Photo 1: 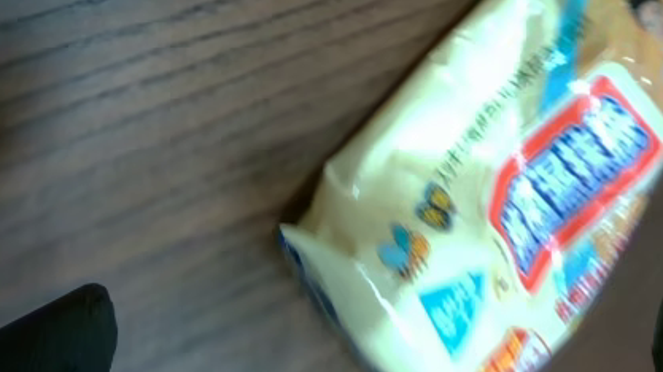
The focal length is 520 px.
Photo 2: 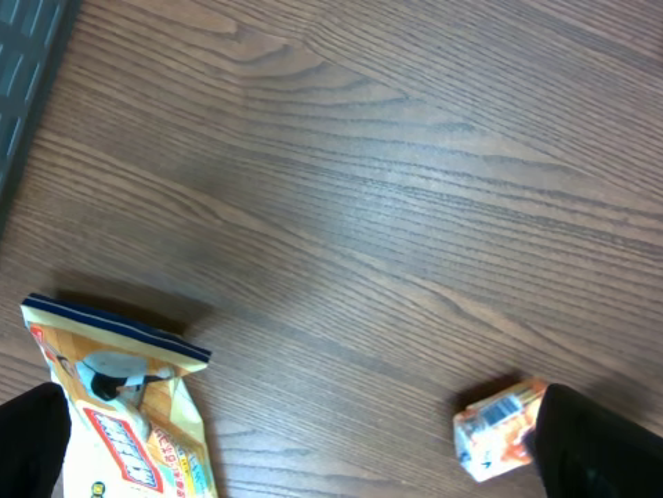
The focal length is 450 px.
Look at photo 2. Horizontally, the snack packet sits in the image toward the right.
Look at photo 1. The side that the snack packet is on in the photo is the right.
